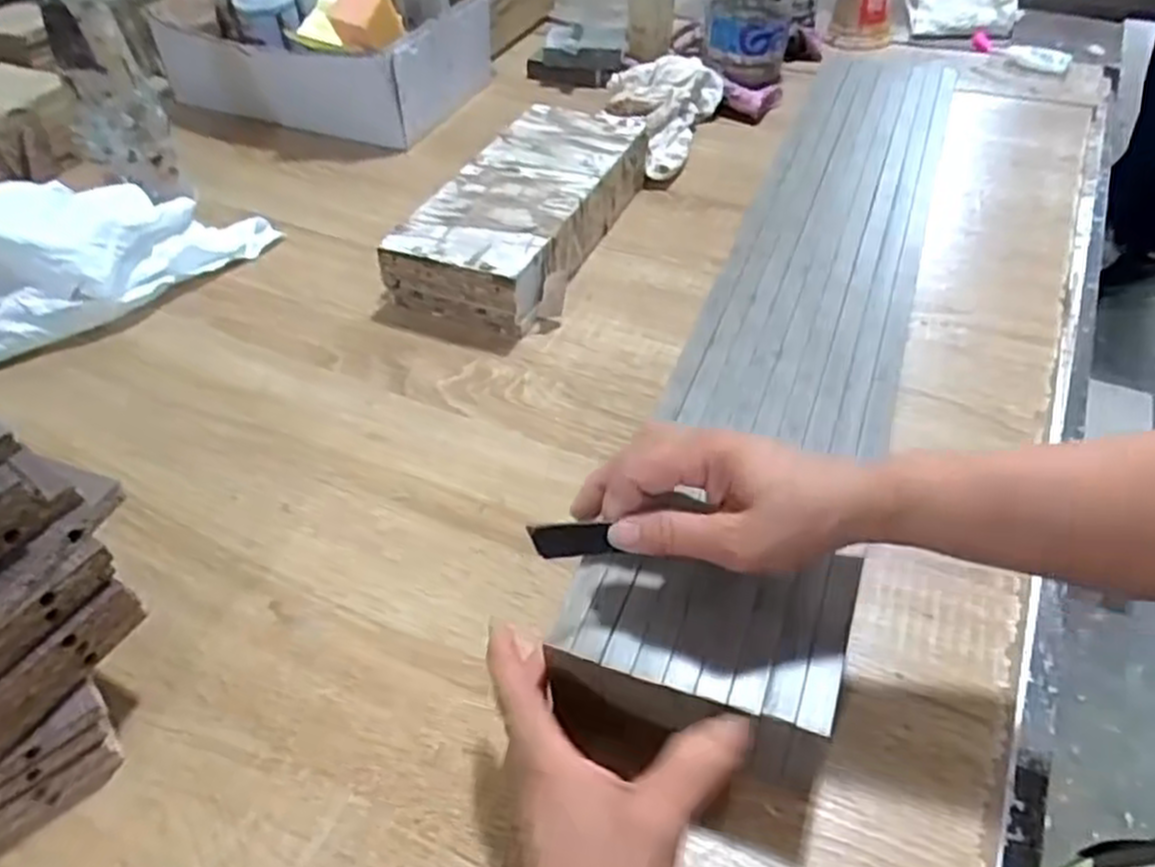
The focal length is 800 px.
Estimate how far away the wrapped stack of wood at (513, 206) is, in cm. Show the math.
Opposite edges: (430, 312), (639, 123)
Physical span ≈ 26.8 cm
Apparent span = √((639 - 430)² + (312 - 123)²) = 282 px
Depth = focal length · physical span / apparent span = 800 · 26.8 / 282 = 76.0 cm
